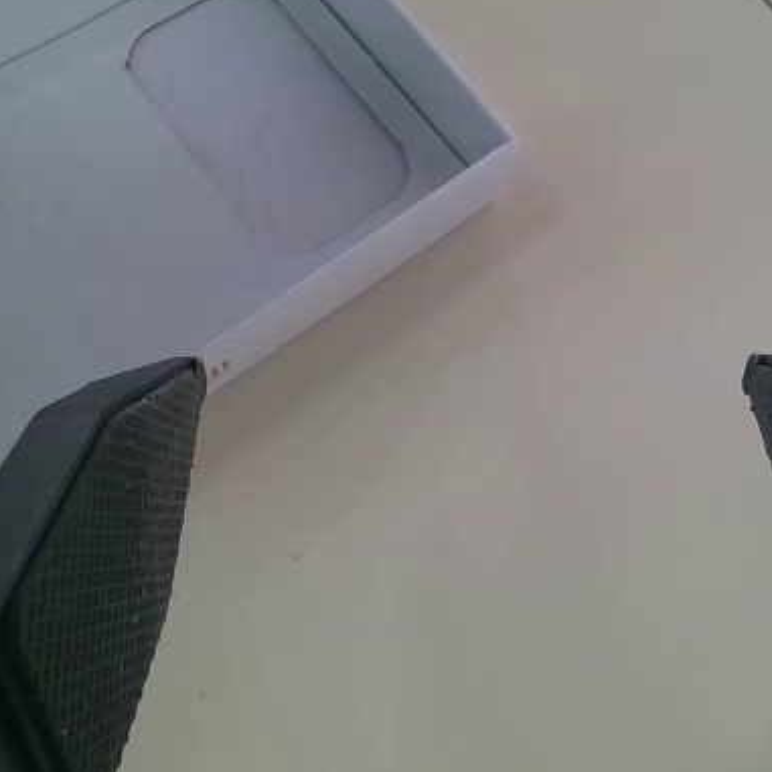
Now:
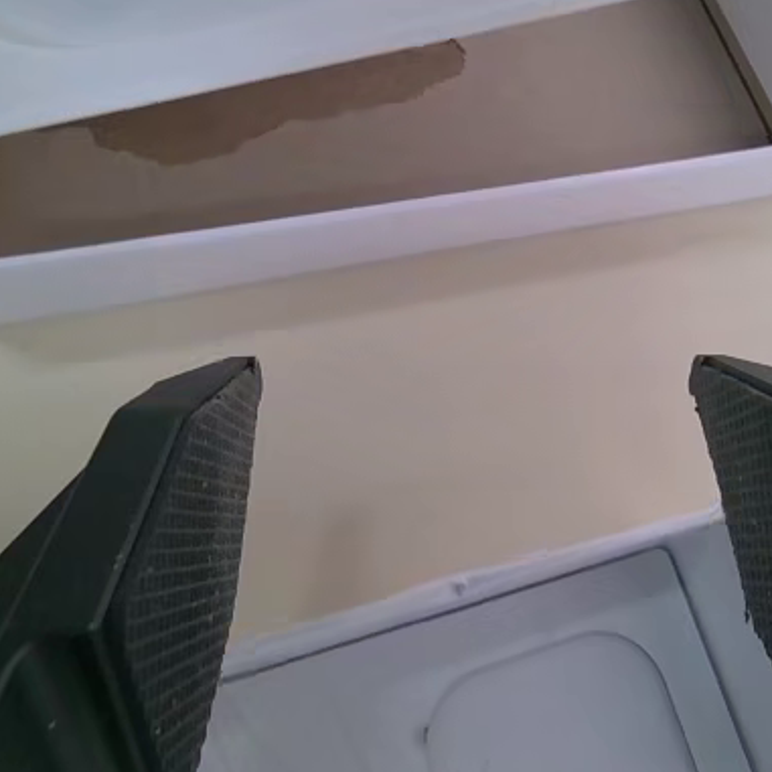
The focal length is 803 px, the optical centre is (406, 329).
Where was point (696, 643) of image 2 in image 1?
[295, 22]
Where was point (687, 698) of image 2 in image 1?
[295, 52]
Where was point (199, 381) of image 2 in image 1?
on the gripper
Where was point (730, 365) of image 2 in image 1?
on the gripper
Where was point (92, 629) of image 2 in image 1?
on the gripper
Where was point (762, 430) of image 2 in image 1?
on the gripper
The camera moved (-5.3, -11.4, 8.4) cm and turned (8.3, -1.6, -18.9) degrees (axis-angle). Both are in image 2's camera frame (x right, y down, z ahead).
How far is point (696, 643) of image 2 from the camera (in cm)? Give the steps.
Match in image 1: (295, 22)
Lens distortion: small
Corrected for the turn = (295, 22) rotated by (-8.3, 1.6, 18.9) degrees = (404, 133)
Disparity in y = 133 - 643 = -510 px
Pixels from centre = 133 - 329 = -196 px
Depth = (focal length * move down - pixels from centre * move ahead) / disparity = (803 * (-11.4) - (-196) * 8.4) / (-510) = (-9154.2 - (-1646.4)) / (-510) = -7507.8 / (-510) = 14.7 cm
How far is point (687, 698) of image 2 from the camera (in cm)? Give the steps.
Match in image 1: (295, 52)
Lens distortion: small
Corrected for the turn = (295, 52) rotated by (-8.3, 1.6, 18.9) degrees = (394, 159)
Disparity in y = 159 - 698 = -539 px
Pixels from centre = 159 - 329 = -170 px
Depth = (focal length * move down - pixels from centre * move ahead) / disparity = (803 * (-11.4) - (-170) * 8.4) / (-539) = (-9154.2 - (-1428)) / (-539) = -7726.2 / (-539) = 14.3 cm
